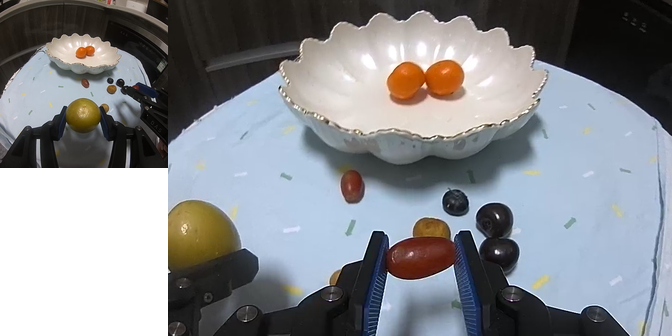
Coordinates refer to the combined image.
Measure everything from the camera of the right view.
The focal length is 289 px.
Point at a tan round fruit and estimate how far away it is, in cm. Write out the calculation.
Position in the image: (431, 228)
Opposite edges: (413, 226), (449, 229)
Size in pixels = √((449 - 413)² + (229 - 226)²) = 36 px
Real size ≈ 2.5 cm
Distance from the camera = focal length × real size / size in pixels = 289 × 2.5 / 36 = 20.1 cm
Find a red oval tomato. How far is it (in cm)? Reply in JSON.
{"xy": [420, 259], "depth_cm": 11.0}
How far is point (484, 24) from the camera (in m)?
0.622
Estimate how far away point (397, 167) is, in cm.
26.4
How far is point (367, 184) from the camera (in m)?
0.249
